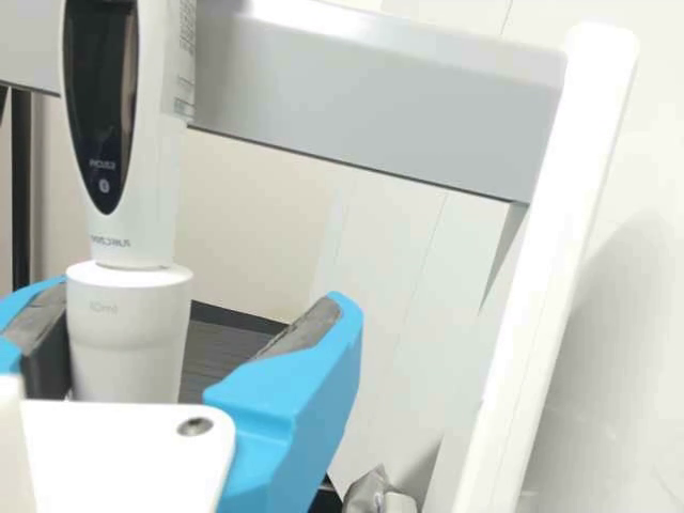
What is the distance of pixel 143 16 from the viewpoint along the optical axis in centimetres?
11.3

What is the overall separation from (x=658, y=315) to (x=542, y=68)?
0.115 m

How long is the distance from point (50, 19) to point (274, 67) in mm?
85

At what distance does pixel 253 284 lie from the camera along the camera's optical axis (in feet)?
3.673

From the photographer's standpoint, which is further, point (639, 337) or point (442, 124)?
point (639, 337)

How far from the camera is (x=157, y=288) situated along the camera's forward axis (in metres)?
0.115

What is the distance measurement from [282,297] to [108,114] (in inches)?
40.10

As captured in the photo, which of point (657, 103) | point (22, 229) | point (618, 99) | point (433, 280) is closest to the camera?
point (618, 99)

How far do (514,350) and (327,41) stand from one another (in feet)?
0.389

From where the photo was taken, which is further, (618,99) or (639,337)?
(639,337)

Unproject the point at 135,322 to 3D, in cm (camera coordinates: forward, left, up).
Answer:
(11.3, 5.1, -1.6)

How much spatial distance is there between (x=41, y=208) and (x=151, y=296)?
1175 mm

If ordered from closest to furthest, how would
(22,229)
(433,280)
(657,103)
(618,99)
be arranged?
(618,99)
(657,103)
(433,280)
(22,229)

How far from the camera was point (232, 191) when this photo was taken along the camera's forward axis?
1.053 metres

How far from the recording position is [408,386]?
31.9 centimetres

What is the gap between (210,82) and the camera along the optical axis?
0.162m

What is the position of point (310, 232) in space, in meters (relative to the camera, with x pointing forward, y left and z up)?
(1.063, 0.082, 0.055)

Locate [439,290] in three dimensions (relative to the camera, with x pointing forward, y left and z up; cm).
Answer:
(29.9, -6.0, -2.2)

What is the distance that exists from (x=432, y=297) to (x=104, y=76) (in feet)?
0.761

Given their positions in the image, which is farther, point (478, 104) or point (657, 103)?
point (657, 103)

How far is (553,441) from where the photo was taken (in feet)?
0.765

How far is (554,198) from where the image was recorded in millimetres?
149

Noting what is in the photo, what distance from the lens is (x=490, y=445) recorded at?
0.156 metres
